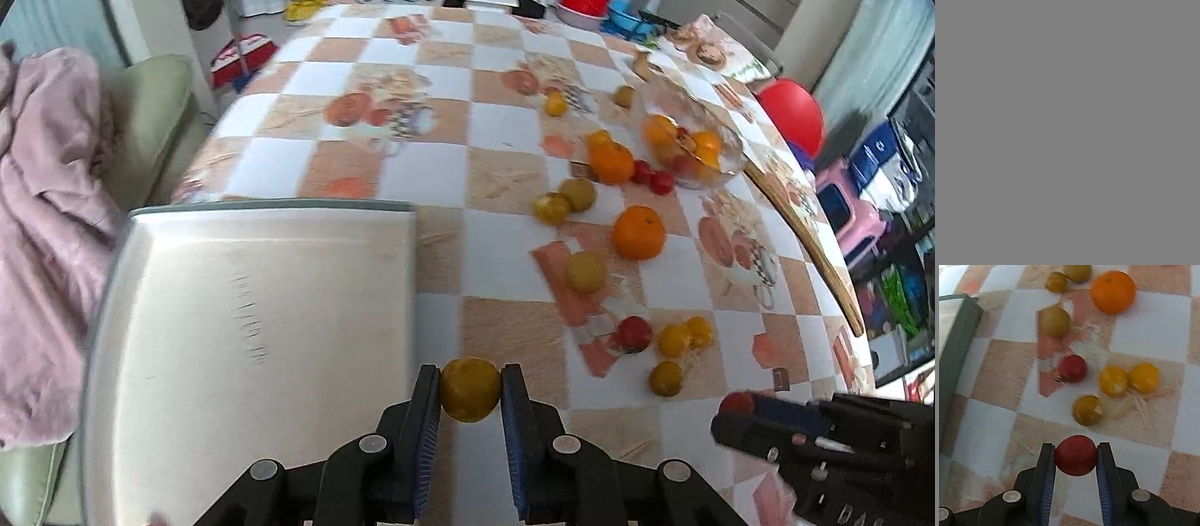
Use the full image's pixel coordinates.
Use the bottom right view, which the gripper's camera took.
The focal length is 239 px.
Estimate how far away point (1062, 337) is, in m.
0.21
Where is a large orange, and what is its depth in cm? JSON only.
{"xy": [1113, 292], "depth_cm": 17.7}
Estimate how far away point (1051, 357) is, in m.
0.21
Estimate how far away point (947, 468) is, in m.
0.21
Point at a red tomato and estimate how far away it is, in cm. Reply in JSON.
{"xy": [1076, 454], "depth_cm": 11.1}
